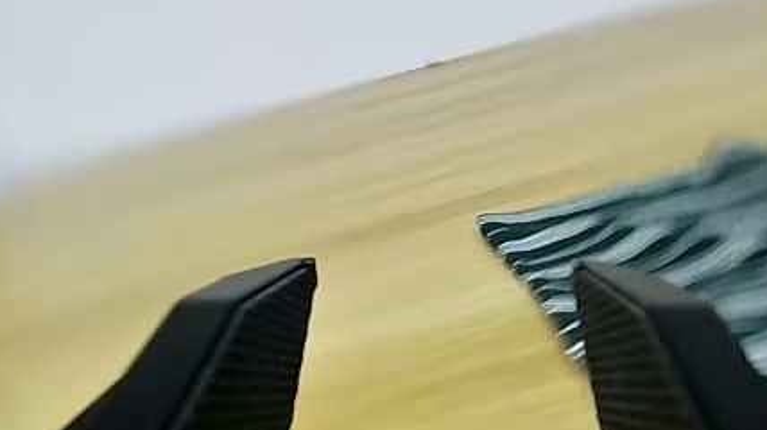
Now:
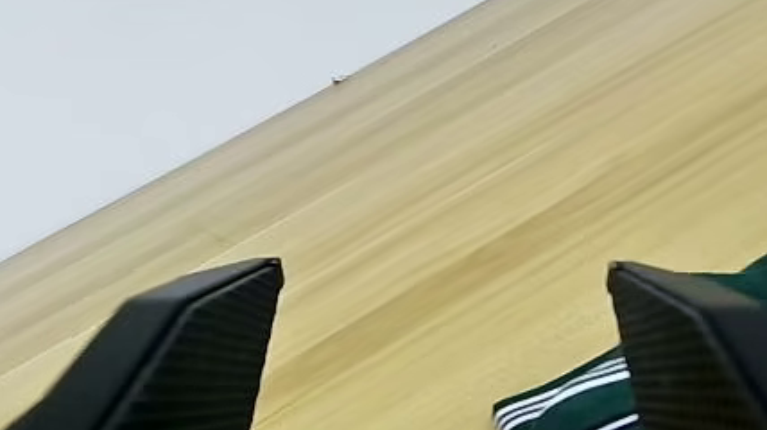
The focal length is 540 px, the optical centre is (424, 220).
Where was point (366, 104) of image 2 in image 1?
[443, 70]
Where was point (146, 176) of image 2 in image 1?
[254, 94]
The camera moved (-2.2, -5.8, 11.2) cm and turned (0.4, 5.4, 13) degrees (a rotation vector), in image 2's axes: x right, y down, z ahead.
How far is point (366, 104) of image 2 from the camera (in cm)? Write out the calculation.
Match in image 1: (443, 70)
Lens distortion: small
Without the rotation = (443, 70) rotated by (-0.4, -5.4, -13) degrees = (359, 79)
Parallax in y = 79 - 104 = -25 px
Pixels from centre = 79 - 220 = -141 px
Depth = (focal length * move down - pixels from centre * move ahead) / parallax = (540 * (-5.8) - (-141) * 11.2) / (-25) = (-3132 - (-1579.2)) / (-25) = -1552.8 / (-25) = 62.1 cm
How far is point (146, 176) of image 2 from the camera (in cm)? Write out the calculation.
Match in image 1: (254, 94)
Lens distortion: small
Without the rotation = (254, 94) rotated by (-0.4, -5.4, -13) degrees = (172, 142)
Parallax in y = 142 - 176 = -34 px
Pixels from centre = 142 - 220 = -78 px
Depth = (focal length * move down - pixels from centre * move ahead) / parallax = (540 * (-5.8) - (-78) * 11.2) / (-34) = (-3132 - (-873.6)) / (-34) = -2258.4 / (-34) = 66.4 cm
